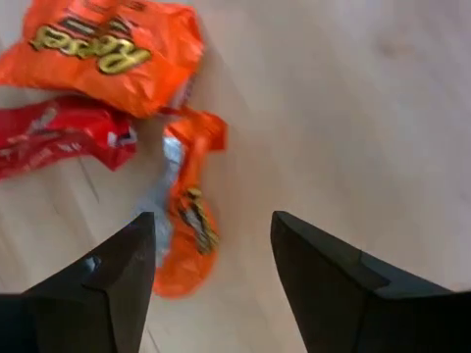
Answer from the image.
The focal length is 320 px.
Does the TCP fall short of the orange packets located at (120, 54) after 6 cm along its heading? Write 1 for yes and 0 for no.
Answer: 0
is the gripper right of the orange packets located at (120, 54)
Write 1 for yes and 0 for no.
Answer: 1
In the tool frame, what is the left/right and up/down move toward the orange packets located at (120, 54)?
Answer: 3.7 cm left, 5.6 cm up
